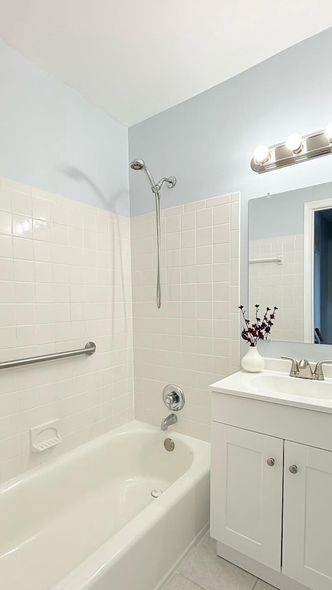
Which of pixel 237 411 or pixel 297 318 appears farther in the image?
pixel 297 318

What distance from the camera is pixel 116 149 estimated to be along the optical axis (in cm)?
214

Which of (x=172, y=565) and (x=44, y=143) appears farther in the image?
(x=44, y=143)

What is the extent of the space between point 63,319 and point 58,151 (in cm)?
90

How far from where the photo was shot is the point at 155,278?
209cm

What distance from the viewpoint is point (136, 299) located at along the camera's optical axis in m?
2.18

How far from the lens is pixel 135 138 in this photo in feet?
7.20

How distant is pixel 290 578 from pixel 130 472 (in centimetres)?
104

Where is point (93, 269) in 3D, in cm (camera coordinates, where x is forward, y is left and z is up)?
(192, 44, 15)

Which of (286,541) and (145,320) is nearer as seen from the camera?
(286,541)

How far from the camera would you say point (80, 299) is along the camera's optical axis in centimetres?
182

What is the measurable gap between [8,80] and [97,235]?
2.69 ft

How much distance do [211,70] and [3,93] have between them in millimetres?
1039

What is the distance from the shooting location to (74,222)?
180cm

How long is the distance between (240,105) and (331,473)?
1786 millimetres

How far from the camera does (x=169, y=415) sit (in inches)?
76.4

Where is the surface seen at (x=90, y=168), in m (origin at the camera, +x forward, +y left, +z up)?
(1.94, 0.46, 0.75)

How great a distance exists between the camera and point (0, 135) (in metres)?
1.48

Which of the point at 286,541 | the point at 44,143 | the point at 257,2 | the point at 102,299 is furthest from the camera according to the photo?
the point at 102,299

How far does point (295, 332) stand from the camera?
1.60m

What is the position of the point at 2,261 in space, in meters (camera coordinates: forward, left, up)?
(1.44, 0.76, 0.15)

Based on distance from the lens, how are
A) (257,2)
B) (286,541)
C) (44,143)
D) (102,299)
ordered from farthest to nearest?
(102,299), (44,143), (257,2), (286,541)

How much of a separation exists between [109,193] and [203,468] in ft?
5.64
